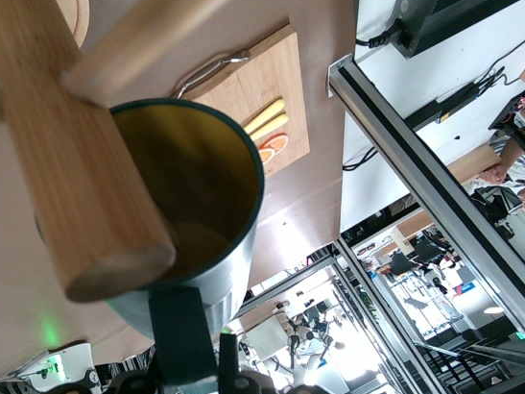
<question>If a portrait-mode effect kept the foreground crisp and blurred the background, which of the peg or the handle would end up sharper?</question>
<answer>the peg</answer>
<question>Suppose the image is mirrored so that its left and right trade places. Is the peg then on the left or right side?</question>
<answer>right</answer>
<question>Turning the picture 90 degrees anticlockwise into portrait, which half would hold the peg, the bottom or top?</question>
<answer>bottom</answer>
